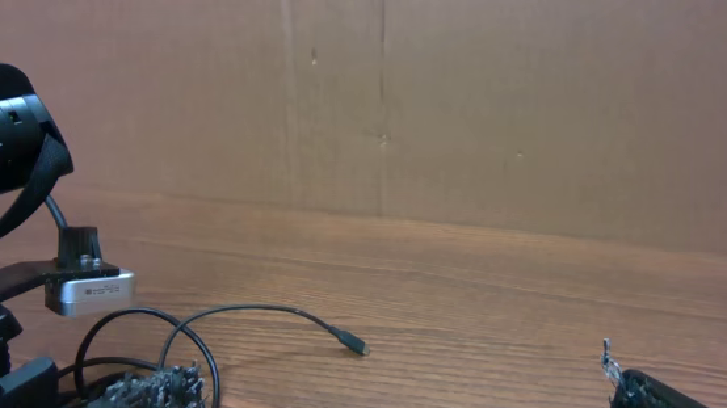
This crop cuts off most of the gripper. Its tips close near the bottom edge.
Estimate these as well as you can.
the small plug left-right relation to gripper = left
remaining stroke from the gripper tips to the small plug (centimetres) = 23.7
